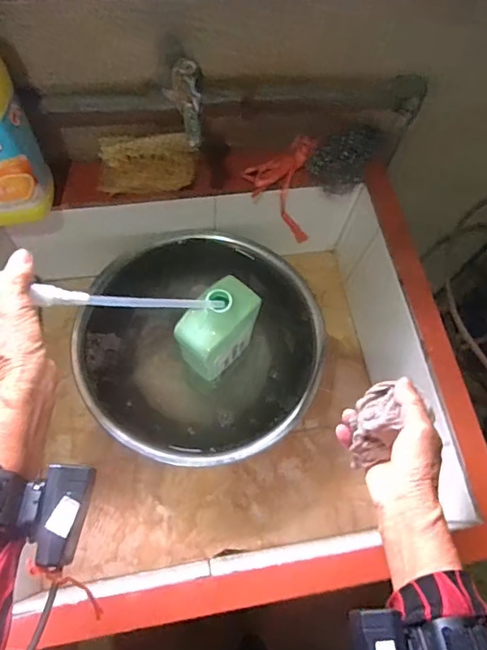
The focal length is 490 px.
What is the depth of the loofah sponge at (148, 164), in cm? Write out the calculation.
Opposite edges: (100, 164), (197, 164)
Actual size ≈ 12.6 cm
Size in pixels = 197 - 100 = 97 px
Distance = focal length · actual size / size in pixels = 490 · 12.6 / 97 = 63.6 cm
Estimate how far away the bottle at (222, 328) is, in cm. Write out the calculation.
Opposite edges: (254, 291), (185, 362)
Actual size ≈ 12.1 cm
Size in pixels = √((254 - 185)² + (362 - 291)²) = 99 px
Distance = focal length · actual size / size in pixels = 490 · 12.1 / 99 = 59.9 cm
